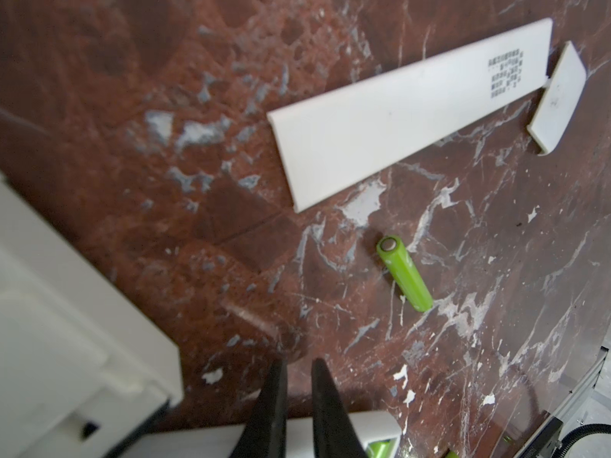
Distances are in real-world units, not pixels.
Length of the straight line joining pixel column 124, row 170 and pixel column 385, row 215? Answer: Best guess: 9.0 cm.
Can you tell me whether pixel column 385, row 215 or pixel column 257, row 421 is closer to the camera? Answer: Pixel column 257, row 421 is closest.
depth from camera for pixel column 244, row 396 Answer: The camera is 9.4 cm from pixel column 244, row 396.
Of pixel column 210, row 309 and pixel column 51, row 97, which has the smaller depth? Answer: Going with pixel column 51, row 97.
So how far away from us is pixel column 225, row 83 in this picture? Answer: The depth is 6.6 cm.
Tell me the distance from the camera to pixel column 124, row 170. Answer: Roughly 5.9 cm.
